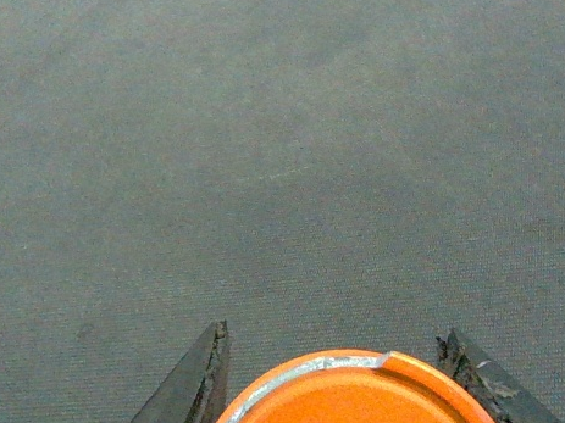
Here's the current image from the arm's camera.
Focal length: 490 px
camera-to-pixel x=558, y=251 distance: 28 cm
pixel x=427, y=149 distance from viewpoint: 35 cm
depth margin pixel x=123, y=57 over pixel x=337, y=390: 48 cm
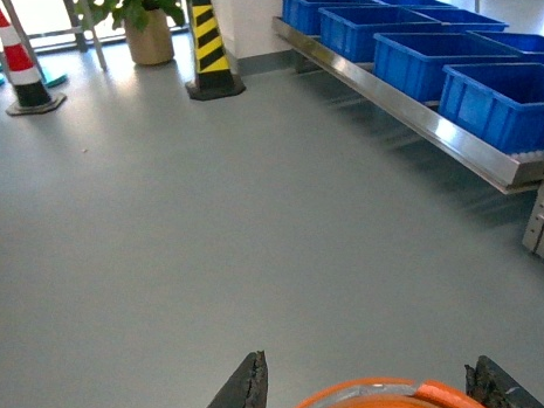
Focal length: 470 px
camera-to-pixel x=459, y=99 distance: 157 cm
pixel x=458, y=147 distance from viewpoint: 155 cm
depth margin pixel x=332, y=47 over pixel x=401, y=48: 51 cm
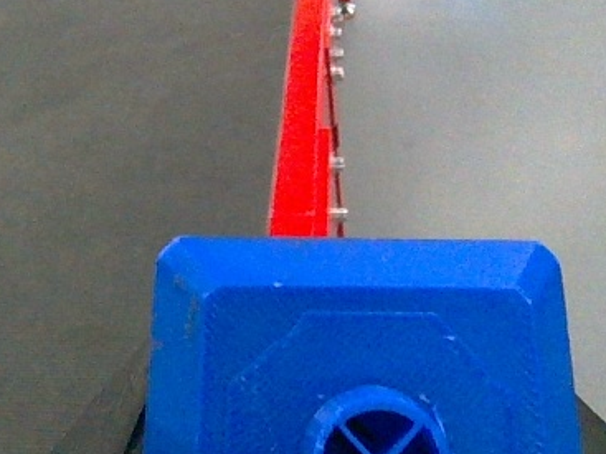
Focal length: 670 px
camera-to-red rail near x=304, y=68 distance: 58 cm
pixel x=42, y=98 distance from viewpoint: 58 cm
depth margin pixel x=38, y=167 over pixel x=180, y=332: 44 cm
